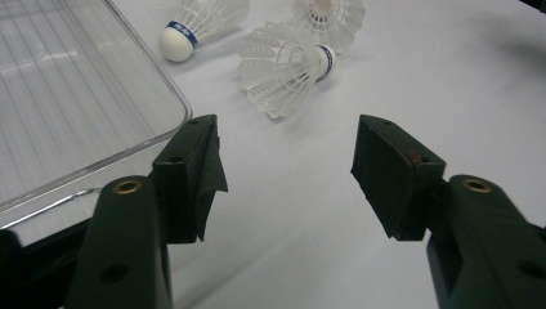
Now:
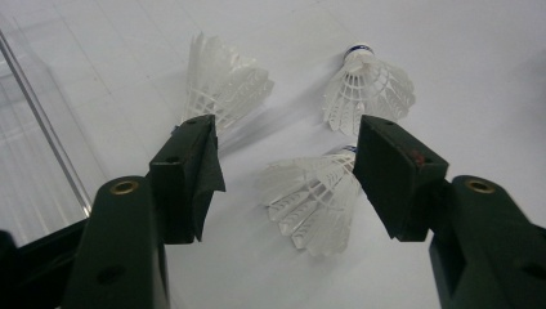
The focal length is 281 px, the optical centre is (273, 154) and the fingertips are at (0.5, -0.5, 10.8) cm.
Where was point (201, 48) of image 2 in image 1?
out of view
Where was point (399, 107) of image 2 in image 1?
[355, 25]
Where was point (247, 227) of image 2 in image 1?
[228, 104]
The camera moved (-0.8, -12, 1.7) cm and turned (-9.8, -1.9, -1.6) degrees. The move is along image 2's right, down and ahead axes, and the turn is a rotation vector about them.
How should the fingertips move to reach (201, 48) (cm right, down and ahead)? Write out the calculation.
In image 1: out of view, so can't triangulate
Depth ≈ 17.2 cm
Right of the camera = (x - centre x) * depth / focal length = (201 - 273) * 17.2 / 281 = -4.4 cm
Down from the camera = (y - centre y) * depth / focal length = (48 - 154) * 17.2 / 281 = -6.5 cm
From the fingertips = (right, down, depth) - fingertips = (-4.4, -6.5, 17.2) - (0.5, -0.5, 10.8) = (-4.9, -6.0, 6.4) cm
Between the fingers? no
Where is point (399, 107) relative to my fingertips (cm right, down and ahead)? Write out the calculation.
In image 1: (355, 25)
Lens distortion: small
Without the rotation = (355, 25) rotated by (9.8, 1.9, 1.6) degrees = (379, -38)
Disparity in y = -38 - 107 = -145 px
Pixels from centre = -38 - 154 = -192 px
Depth = (focal length * move down - pixels from centre * move ahead) / disparity = (281 * (-12) - (-192) * 1.7) / (-145) = (-3372 - (-326.4)) / (-145) = -3045.6 / (-145) = 21.0 cm
Right of the camera = (x - centre x) * depth / focal length = (399 - 273) * 21.0 / 281 = 9.4 cm
Down from the camera = (y - centre y) * depth / focal length = (107 - 154) * 21.0 / 281 = -3.5 cm
From the fingertips = (right, down, depth) - fingertips = (9.4, -3.5, 21.0) - (0.5, -0.5, 10.8) = (8.9, -3.0, 10.2) cm
Between the fingers? no
